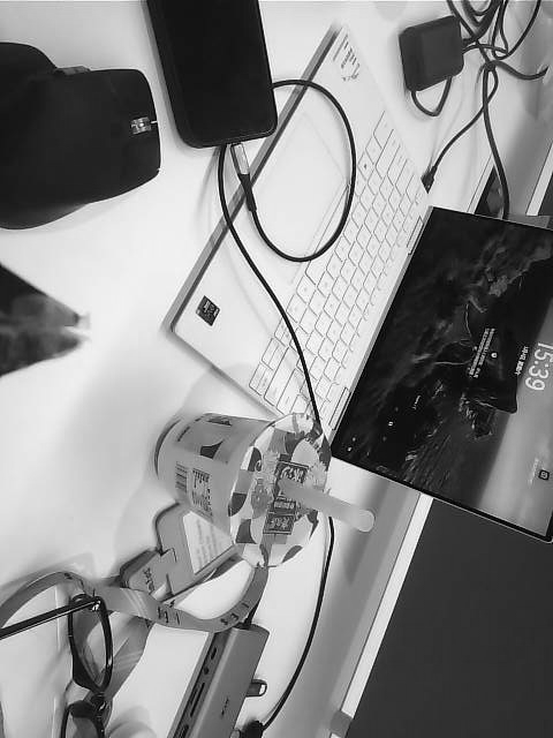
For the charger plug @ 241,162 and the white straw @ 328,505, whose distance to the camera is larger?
That's the charger plug.
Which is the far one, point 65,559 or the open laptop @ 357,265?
Farther: the open laptop @ 357,265
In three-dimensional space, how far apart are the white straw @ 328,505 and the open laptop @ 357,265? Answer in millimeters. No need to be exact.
Approximately 269 millimeters.
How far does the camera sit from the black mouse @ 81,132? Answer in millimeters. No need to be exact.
Its depth is about 247 millimeters.
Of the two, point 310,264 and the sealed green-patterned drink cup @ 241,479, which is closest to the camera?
Going with the sealed green-patterned drink cup @ 241,479.
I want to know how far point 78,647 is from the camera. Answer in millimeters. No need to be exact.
About 318 millimeters.
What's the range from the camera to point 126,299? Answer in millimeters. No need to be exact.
I'd say 322 millimeters.
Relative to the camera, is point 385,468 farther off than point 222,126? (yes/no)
Yes.
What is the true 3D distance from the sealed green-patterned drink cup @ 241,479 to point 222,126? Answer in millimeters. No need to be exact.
I'd say 226 millimeters.
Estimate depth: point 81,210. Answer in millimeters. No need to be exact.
Roughly 294 millimeters.
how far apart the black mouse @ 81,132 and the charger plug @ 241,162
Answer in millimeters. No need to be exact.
Just about 135 millimeters.
